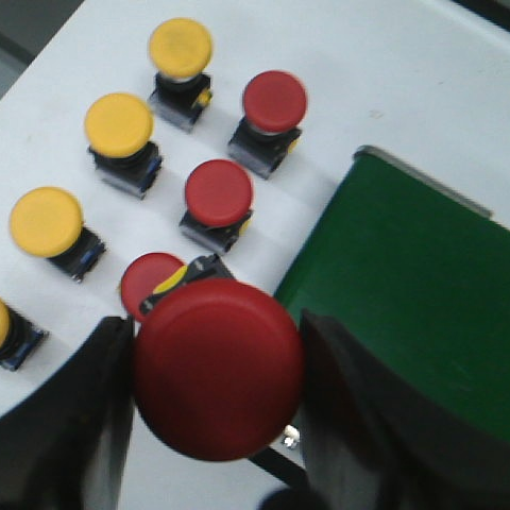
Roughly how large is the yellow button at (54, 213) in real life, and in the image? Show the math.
True span ≈ 3.8 cm
Endpoints: (21, 247), (73, 195)
Apparent span = √((73 − 21)² + (247 − 195)²) = 74 px
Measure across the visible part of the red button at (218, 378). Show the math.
True span ≈ 3.8 cm
Endpoints: (218, 278), (218, 460)
Apparent span = 460 − 278 = 182 px
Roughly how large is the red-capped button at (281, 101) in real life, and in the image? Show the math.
True span ≈ 3.7 cm
Endpoints: (242, 101), (306, 101)
Apparent span = 306 − 242 = 64 px
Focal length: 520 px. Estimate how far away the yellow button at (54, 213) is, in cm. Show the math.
Depth = focal length × true span ÷ apparent span = 520 × 3.8 ÷ 74 = 26.7 cm
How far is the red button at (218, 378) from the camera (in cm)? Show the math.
Depth = focal length × true span ÷ apparent span = 520 × 3.8 ÷ 182 = 10.9 cm
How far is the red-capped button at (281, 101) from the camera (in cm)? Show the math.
Depth = focal length × true span ÷ apparent span = 520 × 3.7 ÷ 64 = 30.1 cm
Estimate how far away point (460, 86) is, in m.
0.395
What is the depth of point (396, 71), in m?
0.397
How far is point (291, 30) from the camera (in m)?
0.404
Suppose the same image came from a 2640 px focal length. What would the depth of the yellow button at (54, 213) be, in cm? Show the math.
Depth = focal length × true span ÷ apparent span = 2640 × 3.8 ÷ 74 = 135.6 cm
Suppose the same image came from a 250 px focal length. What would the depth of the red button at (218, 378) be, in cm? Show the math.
Depth = focal length × true span ÷ apparent span = 250 × 3.8 ÷ 182 = 5.2 cm
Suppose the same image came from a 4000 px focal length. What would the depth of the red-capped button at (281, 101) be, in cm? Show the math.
Depth = focal length × true span ÷ apparent span = 4000 × 3.7 ÷ 64 = 231.2 cm
